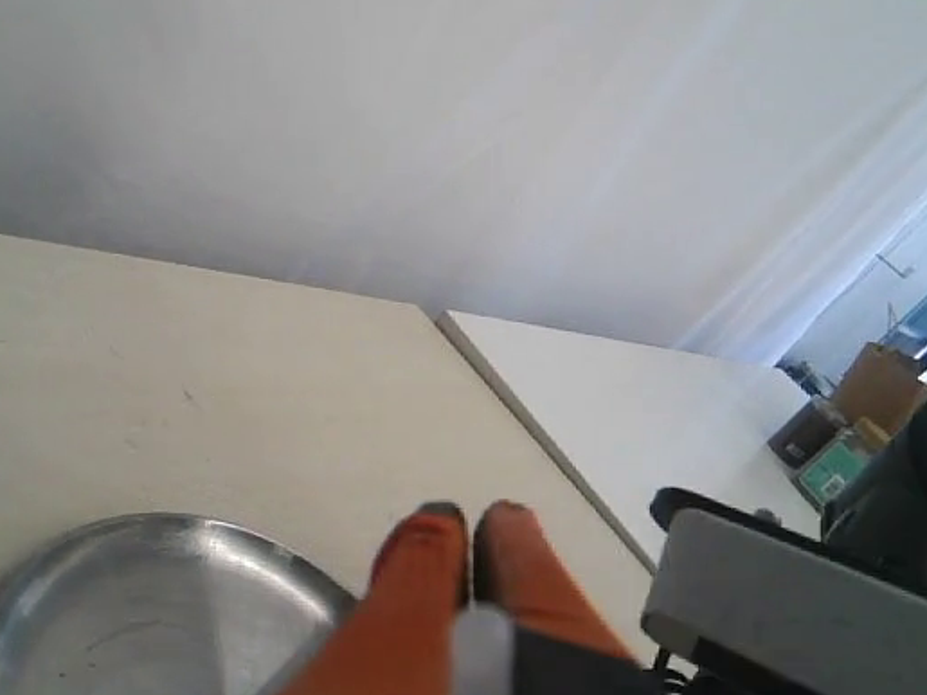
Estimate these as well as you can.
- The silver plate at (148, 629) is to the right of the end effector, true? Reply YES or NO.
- NO
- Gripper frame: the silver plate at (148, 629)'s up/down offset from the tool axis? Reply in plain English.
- The tool-frame vertical offset from the gripper line to the silver plate at (148, 629) comes out to 24.3 centimetres down.
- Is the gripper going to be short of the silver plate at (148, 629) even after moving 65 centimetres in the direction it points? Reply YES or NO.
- NO
